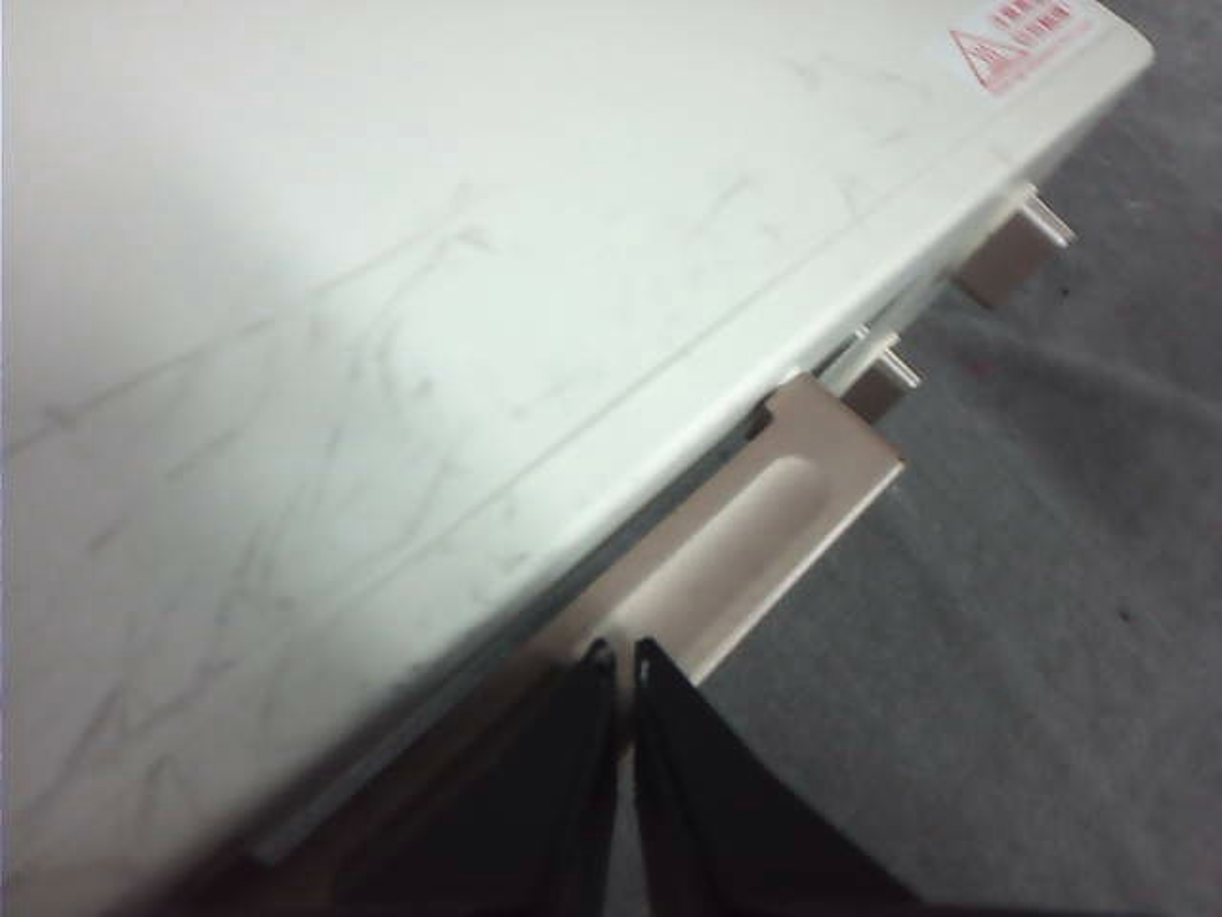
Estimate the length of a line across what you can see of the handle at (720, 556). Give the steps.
Actual size ~ 2.2 cm
Opposite edges: (674, 510), (771, 607)
Size in pixels = sqrt((771 - 674)**2 + (607 - 510)**2) = 137 px
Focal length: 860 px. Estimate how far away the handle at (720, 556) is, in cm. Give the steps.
Distance from the camera = focal length * actual size / size in pixels = 860 * 2.2 / 137 = 13.8 cm
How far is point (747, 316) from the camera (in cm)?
14.9
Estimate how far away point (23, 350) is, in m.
0.117
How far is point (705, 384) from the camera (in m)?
0.141
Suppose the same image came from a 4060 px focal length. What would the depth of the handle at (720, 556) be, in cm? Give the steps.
Distance from the camera = focal length * actual size / size in pixels = 4060 * 2.2 / 137 = 65.2 cm
